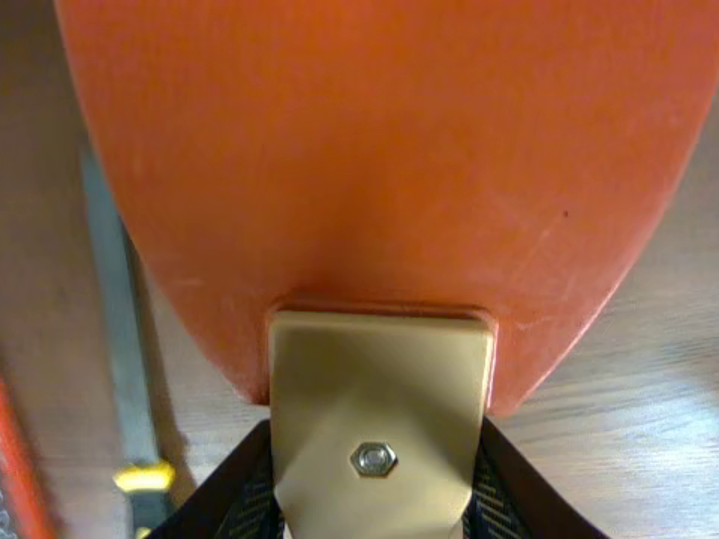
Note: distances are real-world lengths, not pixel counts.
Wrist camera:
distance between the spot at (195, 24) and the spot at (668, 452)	27.5 cm.
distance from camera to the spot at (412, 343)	7.3 cm.
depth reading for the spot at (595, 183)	7.3 cm.
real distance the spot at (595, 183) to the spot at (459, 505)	5.7 cm.
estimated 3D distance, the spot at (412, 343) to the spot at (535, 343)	2.2 cm.
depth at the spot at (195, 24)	6.8 cm.
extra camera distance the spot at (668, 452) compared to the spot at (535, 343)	15.6 cm.
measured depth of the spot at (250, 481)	6.8 cm.
